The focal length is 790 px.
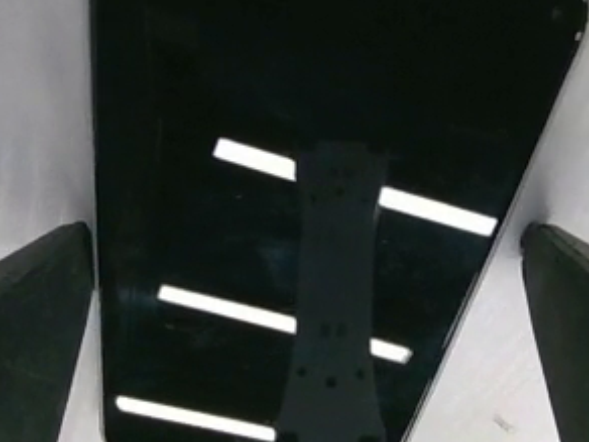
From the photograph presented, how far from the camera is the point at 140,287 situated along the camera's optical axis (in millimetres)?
156

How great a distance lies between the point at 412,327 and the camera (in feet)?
0.53

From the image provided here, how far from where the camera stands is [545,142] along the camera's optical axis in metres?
0.13

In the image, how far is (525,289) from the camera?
0.505 ft

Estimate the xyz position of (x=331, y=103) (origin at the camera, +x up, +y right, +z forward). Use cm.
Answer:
(1.9, 0.6, 12.4)

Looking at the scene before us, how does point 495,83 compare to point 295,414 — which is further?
point 295,414

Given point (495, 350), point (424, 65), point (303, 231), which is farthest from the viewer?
point (495, 350)

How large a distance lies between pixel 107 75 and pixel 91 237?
39 millimetres

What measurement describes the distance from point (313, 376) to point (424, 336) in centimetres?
2.6

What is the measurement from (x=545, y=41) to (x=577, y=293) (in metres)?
0.04

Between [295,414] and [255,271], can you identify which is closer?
[255,271]

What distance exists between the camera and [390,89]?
122 millimetres

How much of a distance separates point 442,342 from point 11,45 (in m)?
0.10

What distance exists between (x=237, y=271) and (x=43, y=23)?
2.25 inches

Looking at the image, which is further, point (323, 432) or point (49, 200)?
point (323, 432)

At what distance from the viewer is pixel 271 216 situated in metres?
0.14

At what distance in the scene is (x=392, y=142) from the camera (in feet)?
0.42

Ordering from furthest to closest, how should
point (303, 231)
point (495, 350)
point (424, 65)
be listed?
1. point (495, 350)
2. point (303, 231)
3. point (424, 65)

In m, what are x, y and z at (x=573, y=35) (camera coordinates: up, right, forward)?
(0.027, 0.042, 0.114)

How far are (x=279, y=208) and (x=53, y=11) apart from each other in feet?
0.16

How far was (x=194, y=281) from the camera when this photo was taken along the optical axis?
0.505 ft

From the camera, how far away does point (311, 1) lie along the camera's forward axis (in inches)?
4.40

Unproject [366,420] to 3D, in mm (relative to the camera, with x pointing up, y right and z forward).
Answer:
(-45, 16, 183)
